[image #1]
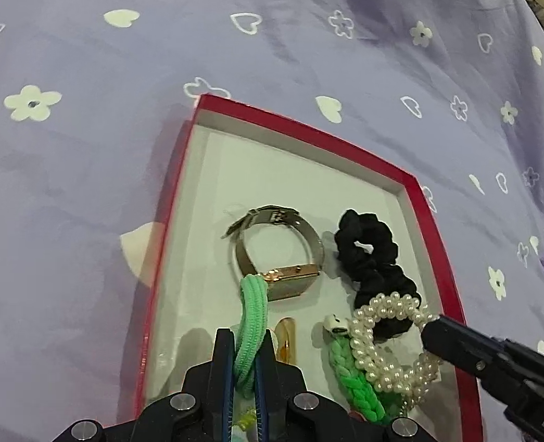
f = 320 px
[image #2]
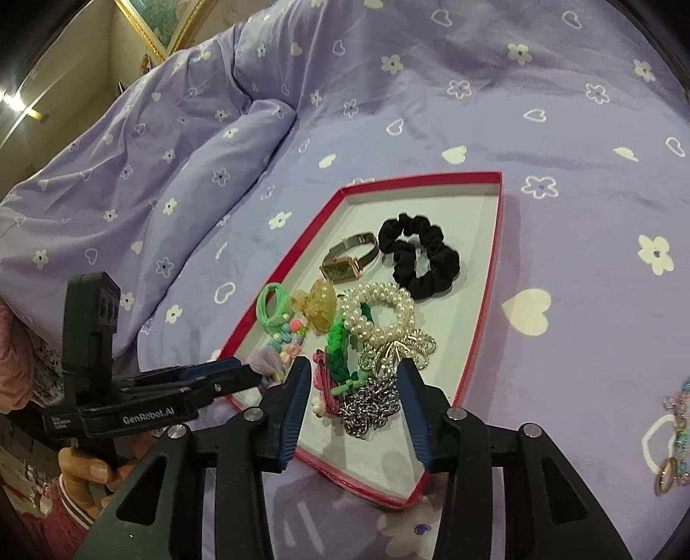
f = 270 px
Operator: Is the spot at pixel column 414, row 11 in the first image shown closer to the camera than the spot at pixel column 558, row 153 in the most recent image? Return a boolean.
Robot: False
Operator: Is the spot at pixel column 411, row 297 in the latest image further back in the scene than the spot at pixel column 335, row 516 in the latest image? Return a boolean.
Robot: True
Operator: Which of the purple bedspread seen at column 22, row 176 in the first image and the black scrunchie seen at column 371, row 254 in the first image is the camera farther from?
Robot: The black scrunchie.
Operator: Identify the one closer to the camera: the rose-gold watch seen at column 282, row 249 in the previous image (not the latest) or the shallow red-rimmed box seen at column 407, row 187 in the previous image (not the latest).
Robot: The rose-gold watch.
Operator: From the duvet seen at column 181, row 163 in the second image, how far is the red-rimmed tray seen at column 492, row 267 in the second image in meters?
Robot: 0.815 metres.
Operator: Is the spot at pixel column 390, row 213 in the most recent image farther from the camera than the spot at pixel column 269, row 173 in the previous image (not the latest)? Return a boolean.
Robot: True
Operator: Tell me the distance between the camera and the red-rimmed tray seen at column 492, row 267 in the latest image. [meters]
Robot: 0.156 metres.
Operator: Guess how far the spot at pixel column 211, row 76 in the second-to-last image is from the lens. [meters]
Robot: 0.271 metres.
